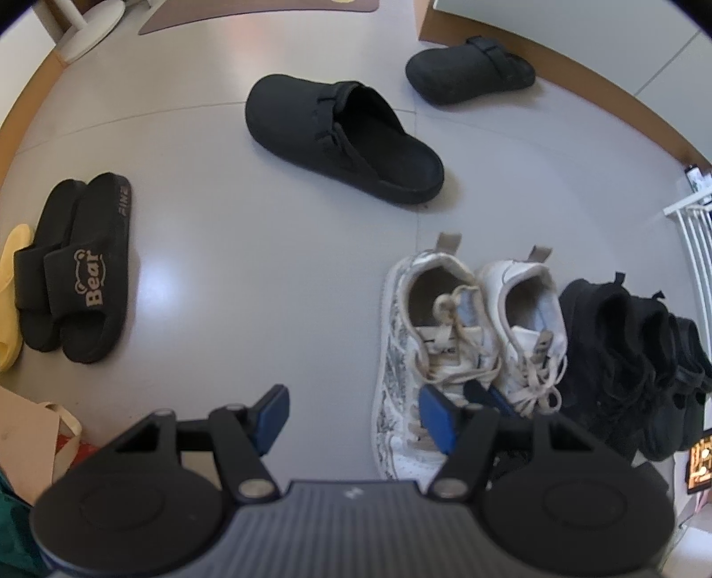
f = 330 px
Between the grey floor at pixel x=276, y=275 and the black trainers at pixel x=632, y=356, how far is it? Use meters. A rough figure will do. 0.48 meters
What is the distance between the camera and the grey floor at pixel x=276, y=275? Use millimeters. 399 millimeters
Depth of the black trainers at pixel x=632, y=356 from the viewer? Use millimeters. 315 millimeters
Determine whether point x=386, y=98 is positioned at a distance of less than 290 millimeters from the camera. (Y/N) N
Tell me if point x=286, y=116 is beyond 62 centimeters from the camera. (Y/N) N
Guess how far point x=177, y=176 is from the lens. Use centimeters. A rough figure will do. 41 centimeters
